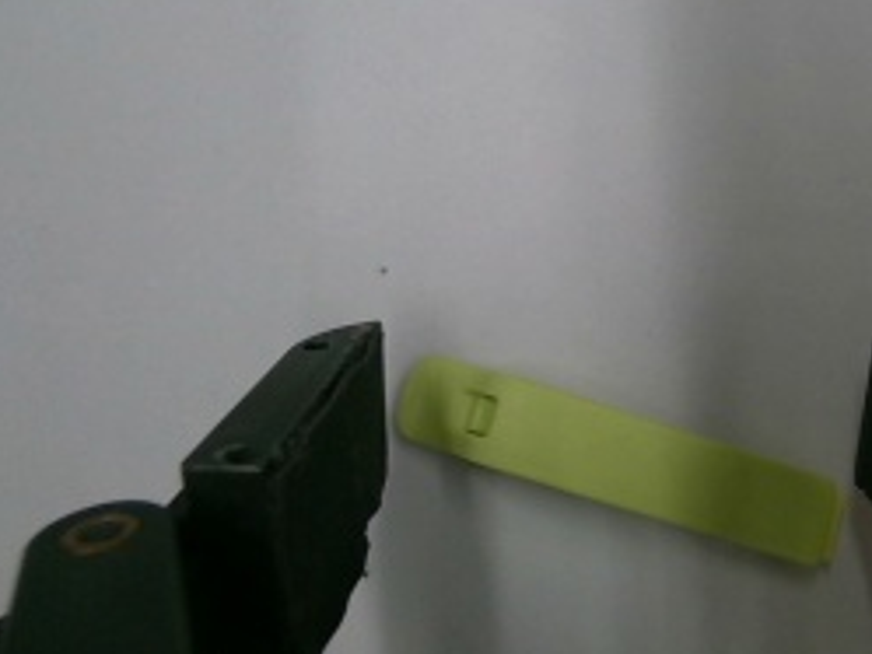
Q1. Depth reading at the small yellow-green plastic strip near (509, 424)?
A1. Approximately 11 centimetres.

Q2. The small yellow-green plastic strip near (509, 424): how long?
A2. Approximately 7 centimetres.

